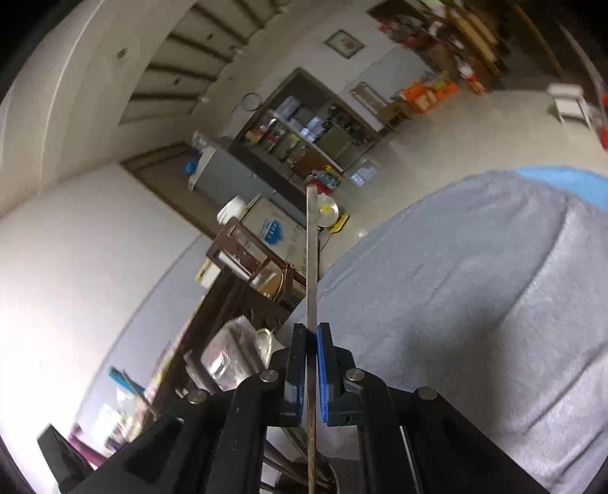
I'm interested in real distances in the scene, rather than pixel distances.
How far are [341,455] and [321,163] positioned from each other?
4472 mm

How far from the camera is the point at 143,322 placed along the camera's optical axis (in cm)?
131.1

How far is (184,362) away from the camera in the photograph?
1.692ft

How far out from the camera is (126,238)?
1.576 m

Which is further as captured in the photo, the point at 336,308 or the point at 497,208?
the point at 336,308

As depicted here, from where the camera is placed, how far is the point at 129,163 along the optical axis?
2011mm

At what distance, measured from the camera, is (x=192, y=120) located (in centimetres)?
310.5

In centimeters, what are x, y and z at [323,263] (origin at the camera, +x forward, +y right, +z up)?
(230.3, 15.5, 2.8)

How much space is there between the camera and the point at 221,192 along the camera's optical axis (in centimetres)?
268.5

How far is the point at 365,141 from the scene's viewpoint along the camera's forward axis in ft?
13.108

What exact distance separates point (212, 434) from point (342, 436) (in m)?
0.273

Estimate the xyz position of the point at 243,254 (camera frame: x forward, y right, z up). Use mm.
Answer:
(1546, -443, 82)

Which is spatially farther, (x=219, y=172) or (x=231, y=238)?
(x=219, y=172)

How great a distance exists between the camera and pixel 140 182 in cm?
202.3

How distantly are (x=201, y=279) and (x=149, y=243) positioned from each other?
646 mm

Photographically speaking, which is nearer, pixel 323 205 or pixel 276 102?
pixel 323 205

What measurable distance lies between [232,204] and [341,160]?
298.1 cm
